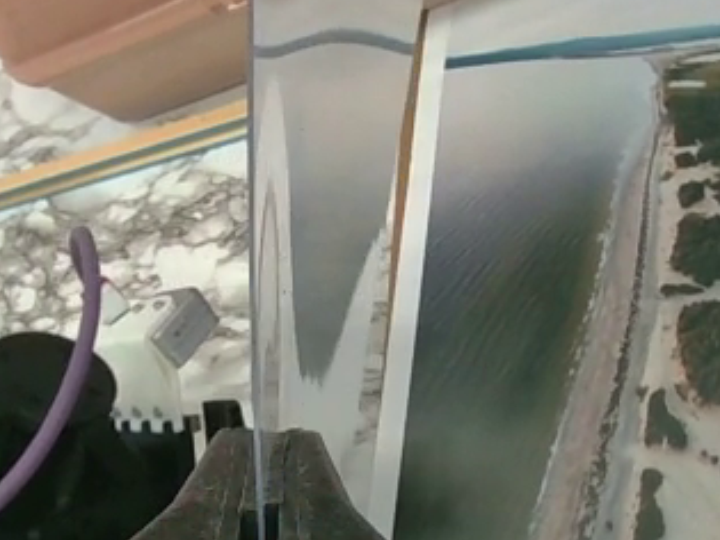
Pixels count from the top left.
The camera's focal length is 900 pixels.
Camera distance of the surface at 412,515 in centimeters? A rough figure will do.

Around 52 cm

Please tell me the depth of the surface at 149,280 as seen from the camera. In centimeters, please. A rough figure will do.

Around 67 cm

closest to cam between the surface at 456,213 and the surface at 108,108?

The surface at 456,213

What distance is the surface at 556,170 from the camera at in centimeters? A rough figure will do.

Around 55 cm

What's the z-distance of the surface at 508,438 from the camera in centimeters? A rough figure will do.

Around 51 cm

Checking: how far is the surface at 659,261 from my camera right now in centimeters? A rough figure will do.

Around 51 cm

